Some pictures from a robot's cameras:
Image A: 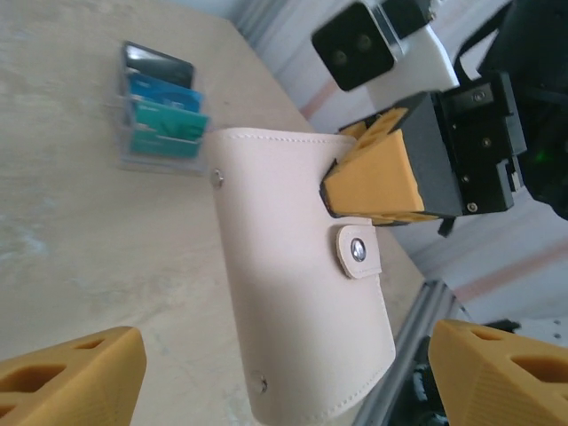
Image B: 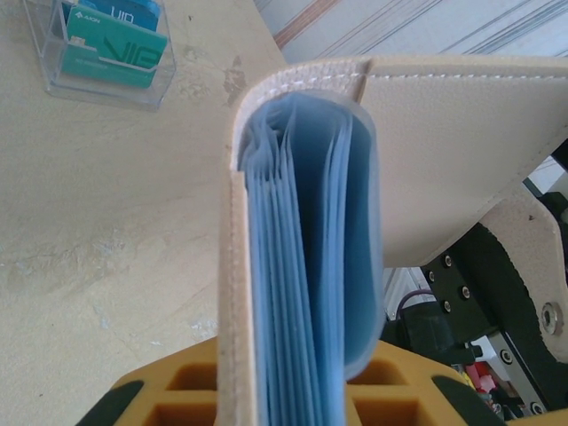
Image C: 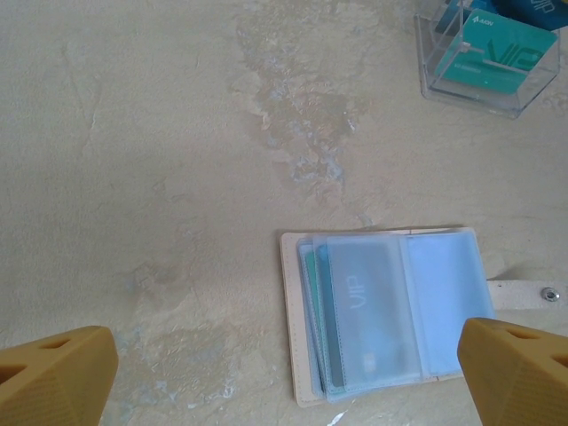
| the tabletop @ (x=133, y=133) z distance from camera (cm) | 22.6 |
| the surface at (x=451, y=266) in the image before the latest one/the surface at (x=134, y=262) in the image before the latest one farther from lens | surface at (x=134, y=262) in the image before the latest one |
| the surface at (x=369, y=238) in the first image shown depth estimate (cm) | 15.1 |
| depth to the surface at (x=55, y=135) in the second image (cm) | 27.4 |
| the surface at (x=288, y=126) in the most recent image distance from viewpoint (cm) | 26.0 |
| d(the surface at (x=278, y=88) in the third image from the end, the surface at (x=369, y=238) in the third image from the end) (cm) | 65.2 |
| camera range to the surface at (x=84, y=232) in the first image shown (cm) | 29.9 |
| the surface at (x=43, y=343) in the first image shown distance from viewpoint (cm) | 23.7 |
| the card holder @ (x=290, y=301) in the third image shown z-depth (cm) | 21.8 |
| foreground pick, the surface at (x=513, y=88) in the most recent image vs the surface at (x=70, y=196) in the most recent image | surface at (x=70, y=196) in the most recent image |
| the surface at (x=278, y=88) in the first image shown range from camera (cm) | 74.2 |
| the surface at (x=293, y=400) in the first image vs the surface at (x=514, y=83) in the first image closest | surface at (x=293, y=400) in the first image |
